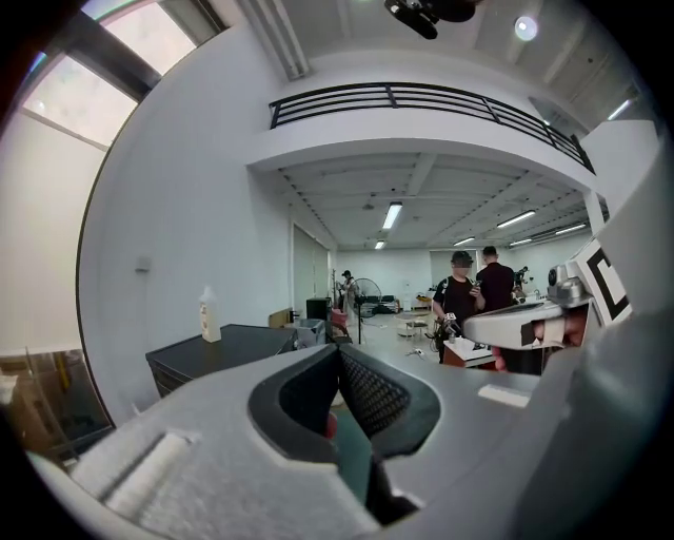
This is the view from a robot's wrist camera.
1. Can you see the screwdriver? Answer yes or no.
No
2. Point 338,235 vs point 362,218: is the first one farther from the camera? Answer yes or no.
Yes
